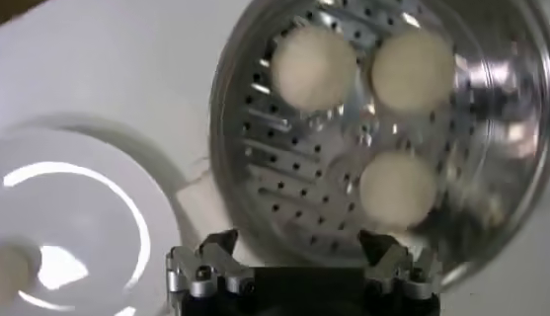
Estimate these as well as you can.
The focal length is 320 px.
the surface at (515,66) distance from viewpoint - 12 in
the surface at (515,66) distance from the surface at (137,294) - 21 in
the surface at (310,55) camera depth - 10 in
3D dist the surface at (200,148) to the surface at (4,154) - 10 in
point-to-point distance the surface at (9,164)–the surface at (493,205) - 22 in
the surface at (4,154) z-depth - 16 in
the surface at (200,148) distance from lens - 18 in
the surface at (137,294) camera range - 19 in
